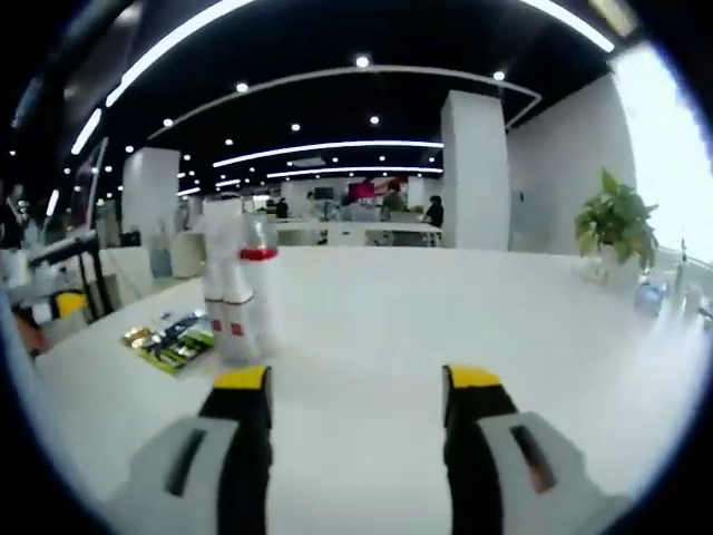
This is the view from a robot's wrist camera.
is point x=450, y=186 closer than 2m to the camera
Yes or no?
No
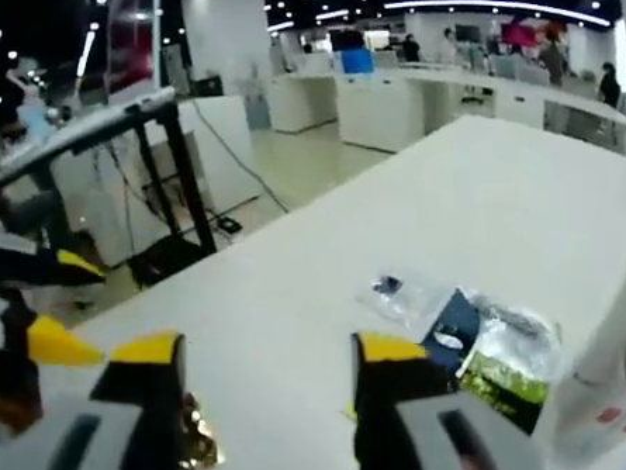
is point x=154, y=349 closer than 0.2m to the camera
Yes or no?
Yes
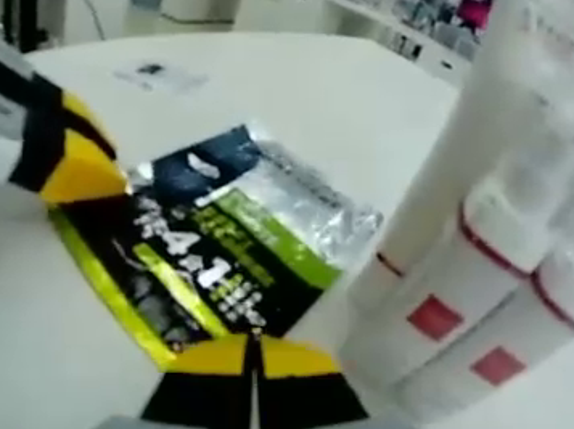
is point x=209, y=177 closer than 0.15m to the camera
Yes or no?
No
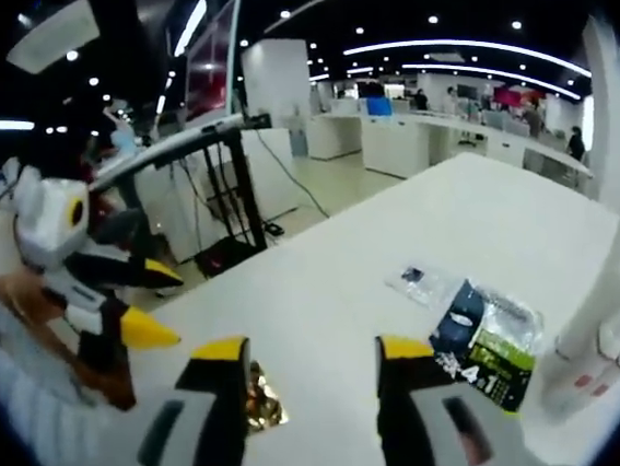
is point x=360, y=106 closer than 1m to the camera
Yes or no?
No
